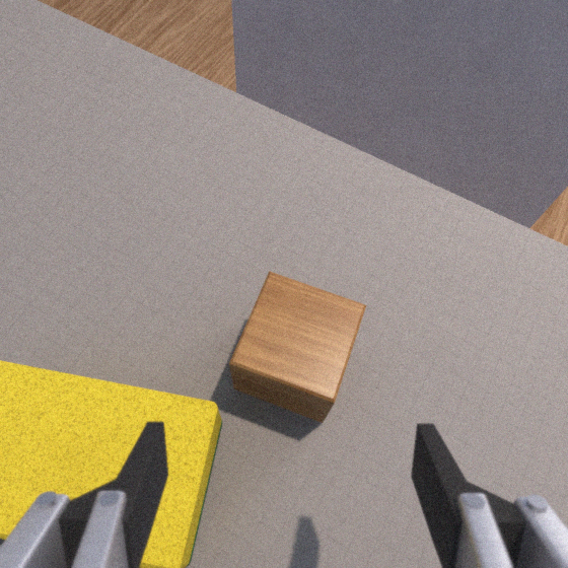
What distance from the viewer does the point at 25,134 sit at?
0.345 metres

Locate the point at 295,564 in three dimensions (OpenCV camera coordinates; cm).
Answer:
(0.5, 13.2, 24.3)

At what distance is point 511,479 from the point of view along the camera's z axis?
0.864 ft

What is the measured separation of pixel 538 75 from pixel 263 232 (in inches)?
19.34

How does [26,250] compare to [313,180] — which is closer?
[26,250]

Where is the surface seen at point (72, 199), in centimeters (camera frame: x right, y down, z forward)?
(-13.3, -5.3, 32.4)

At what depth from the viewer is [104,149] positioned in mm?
342

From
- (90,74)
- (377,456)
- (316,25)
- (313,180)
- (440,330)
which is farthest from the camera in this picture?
(316,25)

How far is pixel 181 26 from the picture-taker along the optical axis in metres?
1.360

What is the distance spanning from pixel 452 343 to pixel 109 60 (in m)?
0.310

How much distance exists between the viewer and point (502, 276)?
31.4 cm

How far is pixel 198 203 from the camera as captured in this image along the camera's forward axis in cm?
32.7

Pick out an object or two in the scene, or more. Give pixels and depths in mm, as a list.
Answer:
- cube (296, 346): 236 mm
- sponge (93, 444): 226 mm

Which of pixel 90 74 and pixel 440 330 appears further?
pixel 90 74

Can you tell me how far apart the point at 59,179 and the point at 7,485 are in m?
0.192

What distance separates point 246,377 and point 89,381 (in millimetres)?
72

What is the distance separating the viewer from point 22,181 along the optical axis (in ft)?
1.078

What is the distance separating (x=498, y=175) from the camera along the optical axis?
777mm
